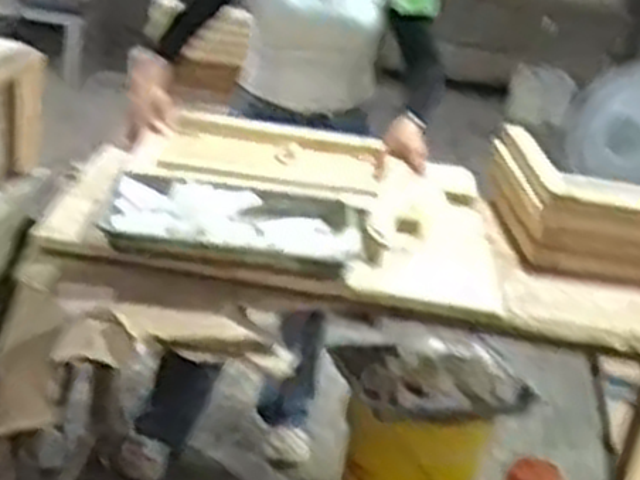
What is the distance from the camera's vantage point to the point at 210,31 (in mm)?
2305

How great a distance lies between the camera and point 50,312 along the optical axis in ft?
4.937

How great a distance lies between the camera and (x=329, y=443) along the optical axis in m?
2.674

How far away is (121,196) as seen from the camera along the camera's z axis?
1.722 metres

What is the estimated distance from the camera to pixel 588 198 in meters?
1.873

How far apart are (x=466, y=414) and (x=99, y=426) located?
0.886 meters

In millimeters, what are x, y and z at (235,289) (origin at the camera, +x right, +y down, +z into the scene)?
(-121, 71, 1586)

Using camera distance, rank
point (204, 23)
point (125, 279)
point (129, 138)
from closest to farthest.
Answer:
point (125, 279), point (129, 138), point (204, 23)

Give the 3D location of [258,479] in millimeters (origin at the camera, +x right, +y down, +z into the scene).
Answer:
(-152, 593, 2710)

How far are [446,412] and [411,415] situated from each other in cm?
7.4

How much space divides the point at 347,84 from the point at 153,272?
2.719 feet

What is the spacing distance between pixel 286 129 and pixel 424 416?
0.643 metres

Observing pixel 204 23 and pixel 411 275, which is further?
pixel 204 23

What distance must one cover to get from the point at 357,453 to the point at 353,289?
2.434ft

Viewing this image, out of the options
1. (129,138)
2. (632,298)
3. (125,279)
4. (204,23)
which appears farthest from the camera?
(204,23)

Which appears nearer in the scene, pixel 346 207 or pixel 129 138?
pixel 346 207

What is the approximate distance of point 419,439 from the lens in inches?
89.62

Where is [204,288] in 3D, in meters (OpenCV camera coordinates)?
(-0.167, 0.070, 1.593)

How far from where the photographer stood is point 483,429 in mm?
2290

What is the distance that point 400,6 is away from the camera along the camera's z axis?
2224 millimetres

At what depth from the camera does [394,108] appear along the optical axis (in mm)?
2410

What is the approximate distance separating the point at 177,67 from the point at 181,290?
2.924ft
